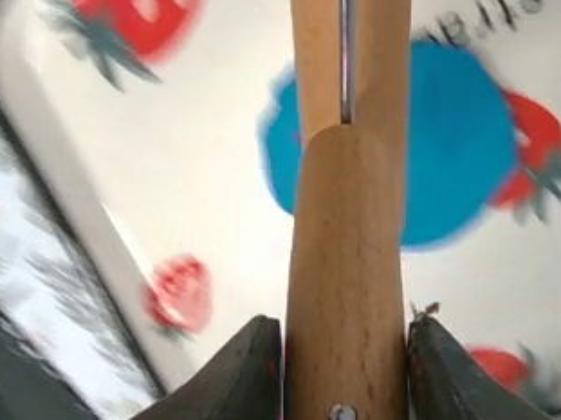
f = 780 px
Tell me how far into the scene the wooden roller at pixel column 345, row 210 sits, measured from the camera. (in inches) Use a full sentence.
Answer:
In camera coordinates, the wooden roller at pixel column 345, row 210 has a depth of 6.2 inches.
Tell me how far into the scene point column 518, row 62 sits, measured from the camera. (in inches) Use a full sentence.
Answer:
In camera coordinates, point column 518, row 62 has a depth of 11.6 inches.
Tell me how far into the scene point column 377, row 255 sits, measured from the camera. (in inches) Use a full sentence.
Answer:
In camera coordinates, point column 377, row 255 has a depth of 5.9 inches.
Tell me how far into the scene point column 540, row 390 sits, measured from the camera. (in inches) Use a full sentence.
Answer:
In camera coordinates, point column 540, row 390 has a depth of 12.9 inches.
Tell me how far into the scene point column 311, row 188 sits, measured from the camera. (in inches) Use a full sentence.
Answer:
In camera coordinates, point column 311, row 188 has a depth of 6.5 inches.
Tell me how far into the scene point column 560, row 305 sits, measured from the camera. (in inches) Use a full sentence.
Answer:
In camera coordinates, point column 560, row 305 has a depth of 12.5 inches.
